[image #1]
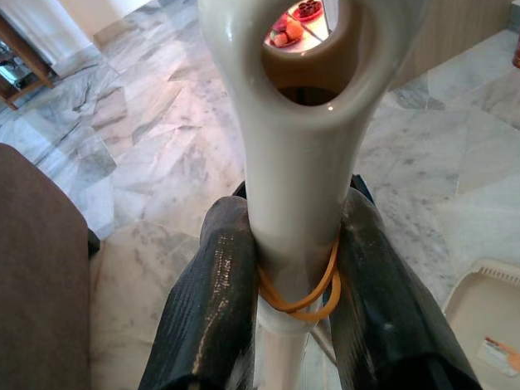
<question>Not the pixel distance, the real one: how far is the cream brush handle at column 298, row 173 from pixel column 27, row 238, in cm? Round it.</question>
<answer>About 96 centimeters, straight-line.</answer>
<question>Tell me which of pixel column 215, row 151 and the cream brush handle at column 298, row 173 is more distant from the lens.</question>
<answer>Pixel column 215, row 151, I'd say.</answer>
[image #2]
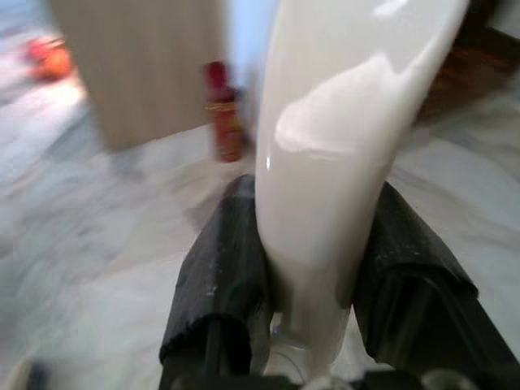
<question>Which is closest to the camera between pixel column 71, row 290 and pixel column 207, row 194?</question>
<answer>That's pixel column 71, row 290.</answer>
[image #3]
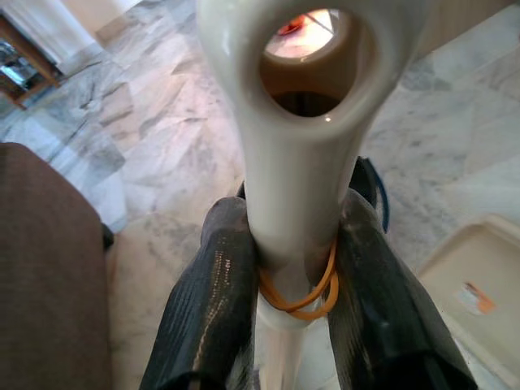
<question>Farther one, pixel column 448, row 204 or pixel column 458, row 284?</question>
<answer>That would be pixel column 448, row 204.</answer>
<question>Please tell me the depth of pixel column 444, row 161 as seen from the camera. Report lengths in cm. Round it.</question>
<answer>About 87 centimeters from the camera.</answer>
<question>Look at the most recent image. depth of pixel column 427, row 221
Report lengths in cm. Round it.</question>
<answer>I'd estimate 81 centimeters.</answer>
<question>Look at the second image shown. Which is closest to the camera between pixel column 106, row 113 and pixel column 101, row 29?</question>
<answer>Going with pixel column 101, row 29.</answer>
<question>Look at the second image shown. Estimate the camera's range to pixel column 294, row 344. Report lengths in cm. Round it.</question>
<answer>Depth: 7 centimeters.</answer>
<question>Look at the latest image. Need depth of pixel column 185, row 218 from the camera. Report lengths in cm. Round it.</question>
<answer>It's 110 centimeters away.</answer>
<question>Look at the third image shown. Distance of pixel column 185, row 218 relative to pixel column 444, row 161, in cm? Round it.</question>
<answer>Best guess: 79 centimeters.</answer>
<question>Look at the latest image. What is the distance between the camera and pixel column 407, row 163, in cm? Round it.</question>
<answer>It's about 90 centimeters away.</answer>
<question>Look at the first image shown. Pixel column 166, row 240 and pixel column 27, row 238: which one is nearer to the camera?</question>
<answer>Pixel column 27, row 238 is closer to the camera.</answer>
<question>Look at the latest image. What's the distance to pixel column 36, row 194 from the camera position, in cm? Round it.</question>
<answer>Looks like 86 centimeters.</answer>
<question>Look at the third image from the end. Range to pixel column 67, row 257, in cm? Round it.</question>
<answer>Approximately 91 centimeters.</answer>
